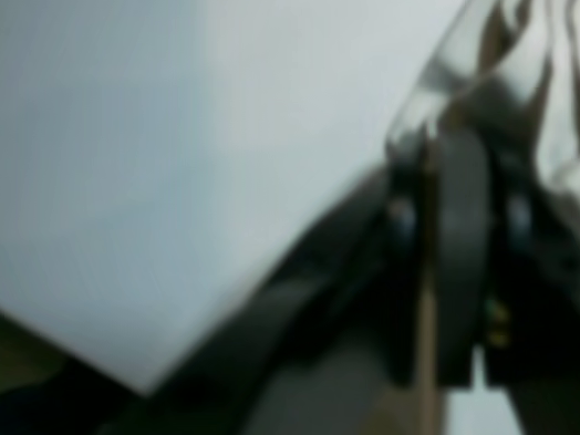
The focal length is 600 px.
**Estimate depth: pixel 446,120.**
11.4 centimeters

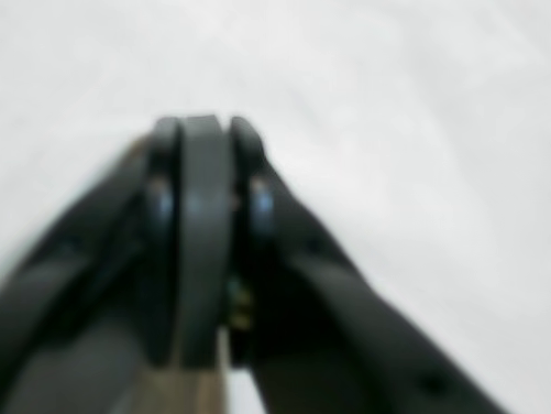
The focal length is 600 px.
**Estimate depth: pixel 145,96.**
11.5 centimeters

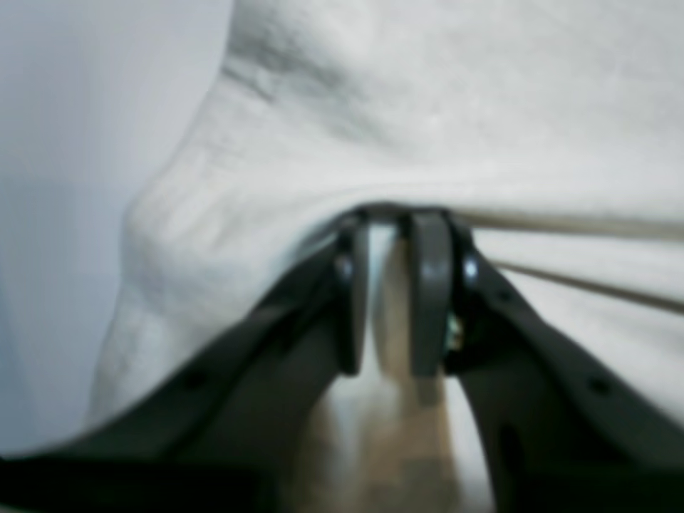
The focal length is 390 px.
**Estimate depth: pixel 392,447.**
12.2 centimeters

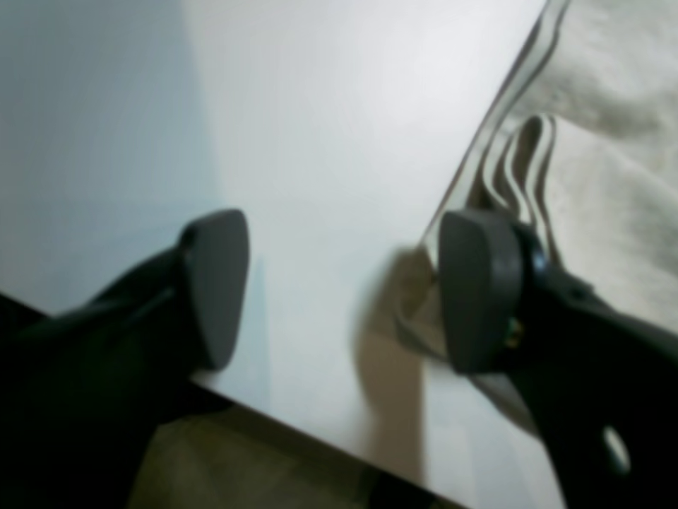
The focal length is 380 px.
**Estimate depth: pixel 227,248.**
9.5 centimeters

